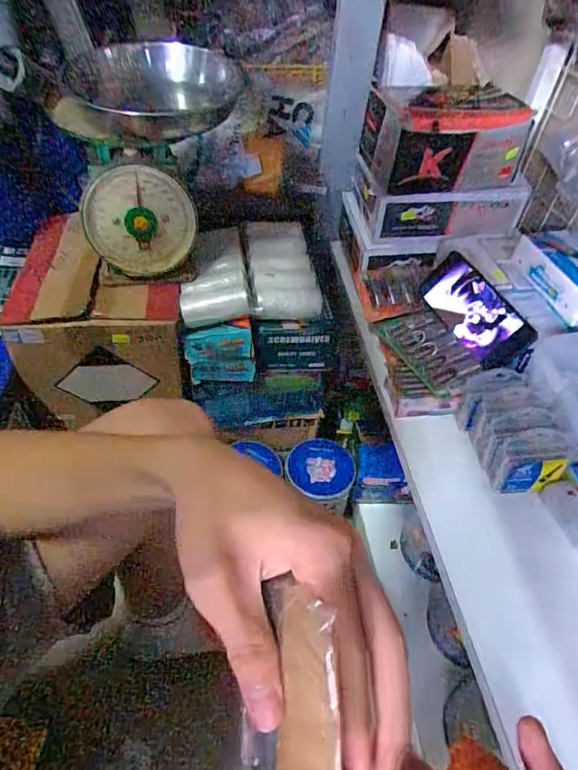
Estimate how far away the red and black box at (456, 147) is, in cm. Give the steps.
Edges: (360, 138), (528, 140)
Real size ≈ 23.6 cm
Size in pixels = √((528 - 360)² + (140 - 138)²) = 168 px
Focal length ≈ 470 px
Depth = focal length · real size / size in pixels = 470 · 23.6 / 168 = 66.0 cm
